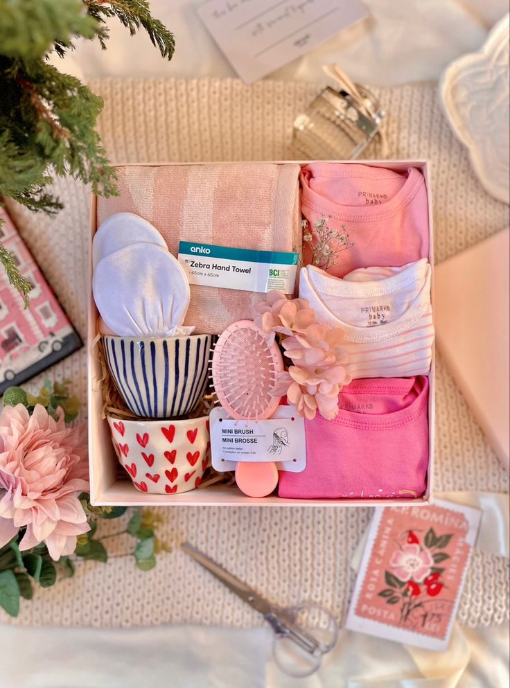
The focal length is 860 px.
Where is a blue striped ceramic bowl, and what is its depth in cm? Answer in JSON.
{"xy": [159, 372], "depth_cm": 61.6}
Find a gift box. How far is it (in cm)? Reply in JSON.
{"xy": [215, 492], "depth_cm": 64.4}
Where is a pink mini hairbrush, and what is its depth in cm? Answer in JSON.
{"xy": [247, 392], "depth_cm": 62.1}
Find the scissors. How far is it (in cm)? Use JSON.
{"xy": [283, 621], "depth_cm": 71.7}
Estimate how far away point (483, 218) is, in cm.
73.2
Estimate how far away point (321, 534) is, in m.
0.733
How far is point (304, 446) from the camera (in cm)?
62.4
